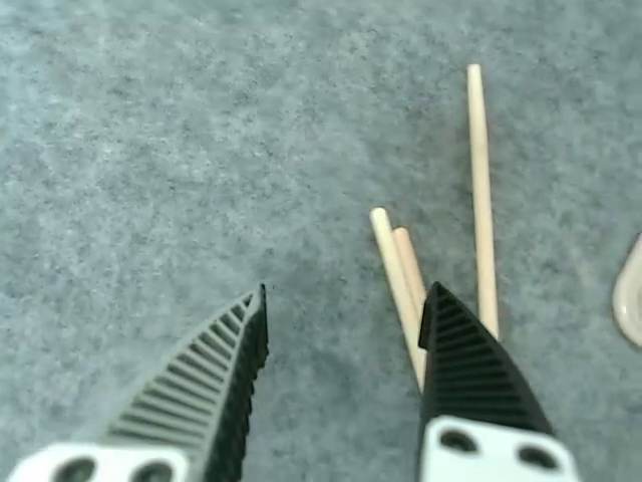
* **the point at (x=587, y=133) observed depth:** 7 inches.
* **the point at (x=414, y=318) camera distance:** 6 inches.
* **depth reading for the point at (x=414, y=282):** 6 inches.
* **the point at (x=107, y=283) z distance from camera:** 6 inches.
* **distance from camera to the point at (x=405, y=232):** 6 inches.
